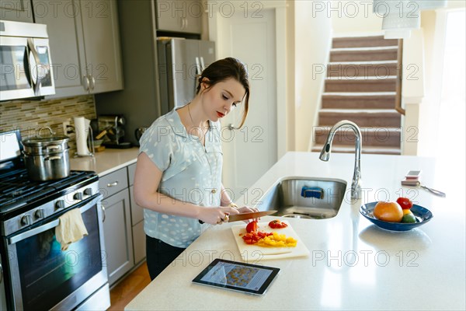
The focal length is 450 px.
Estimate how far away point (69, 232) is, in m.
2.424
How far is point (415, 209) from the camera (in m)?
1.781
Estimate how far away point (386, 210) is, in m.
1.732
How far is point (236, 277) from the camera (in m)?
1.383
